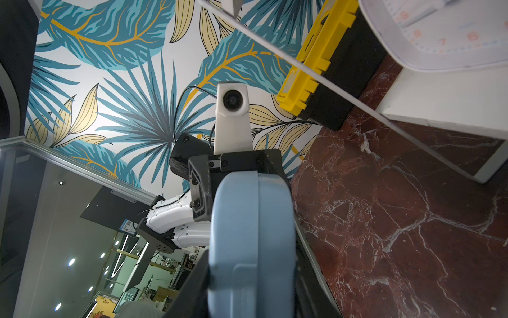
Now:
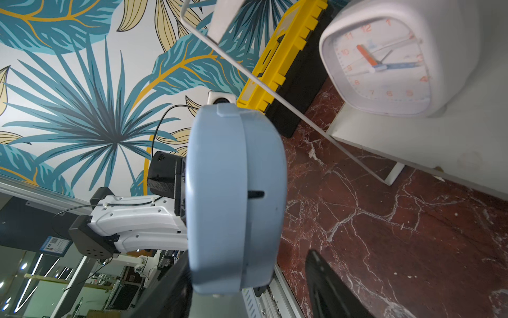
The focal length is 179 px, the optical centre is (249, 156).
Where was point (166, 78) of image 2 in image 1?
[210, 80]
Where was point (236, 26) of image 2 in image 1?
[276, 18]
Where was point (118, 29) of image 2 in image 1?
[171, 41]
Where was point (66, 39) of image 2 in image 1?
[133, 56]
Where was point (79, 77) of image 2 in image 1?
[143, 86]
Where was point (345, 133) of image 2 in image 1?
[403, 108]
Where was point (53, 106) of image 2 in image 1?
[126, 112]
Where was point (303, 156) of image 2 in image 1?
[353, 150]
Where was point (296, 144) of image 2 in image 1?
[345, 137]
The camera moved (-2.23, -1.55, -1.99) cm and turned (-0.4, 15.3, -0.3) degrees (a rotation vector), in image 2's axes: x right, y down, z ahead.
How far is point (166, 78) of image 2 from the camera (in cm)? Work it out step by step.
Same point in image 1: (210, 80)
Lens distortion: small, but non-square pixels can throw off triangulation
Estimated depth ≈ 58.3 cm
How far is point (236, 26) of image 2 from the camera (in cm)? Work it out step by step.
Same point in image 1: (276, 18)
Lens distortion: small, but non-square pixels can throw off triangulation
Estimated depth ≈ 60.4 cm
